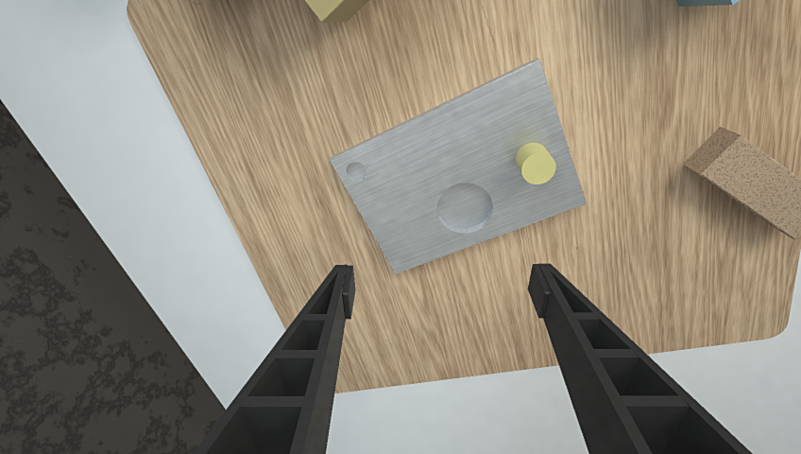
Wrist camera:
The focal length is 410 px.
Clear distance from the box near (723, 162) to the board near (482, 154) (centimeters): 5.8
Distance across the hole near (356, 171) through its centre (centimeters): 1.3
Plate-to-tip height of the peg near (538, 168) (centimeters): 2.0
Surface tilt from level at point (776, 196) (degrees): 0
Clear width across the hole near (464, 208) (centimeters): 3.6
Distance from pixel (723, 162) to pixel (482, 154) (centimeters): 12.9
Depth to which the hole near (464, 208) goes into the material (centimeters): 0.6
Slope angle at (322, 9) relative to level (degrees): 0
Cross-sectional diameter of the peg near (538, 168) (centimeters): 1.8
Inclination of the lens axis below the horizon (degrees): 62
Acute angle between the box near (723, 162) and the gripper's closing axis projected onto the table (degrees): 32
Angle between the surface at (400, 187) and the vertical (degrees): 90
